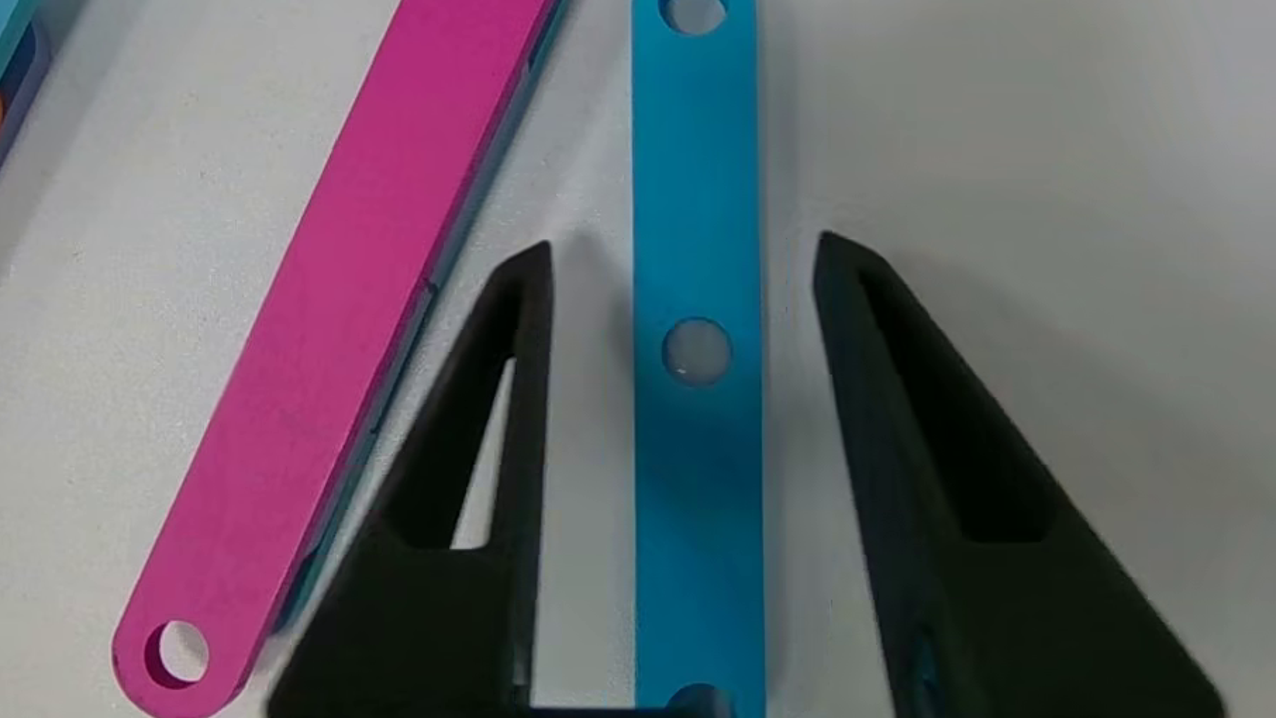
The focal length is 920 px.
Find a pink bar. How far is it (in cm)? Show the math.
Position in the image: (368, 254)
Edge pixels: (280, 266), (418, 328)
Size in the image = √((418 − 280)² + (328 − 266)²) = 151 px
Actual size ≈ 2.1 cm
Depth = focal length × actual size ÷ size in the image = 920 × 2.1 ÷ 151 = 12.8 cm
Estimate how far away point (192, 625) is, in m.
0.13
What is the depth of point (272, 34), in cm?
14.5
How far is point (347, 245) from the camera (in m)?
0.13
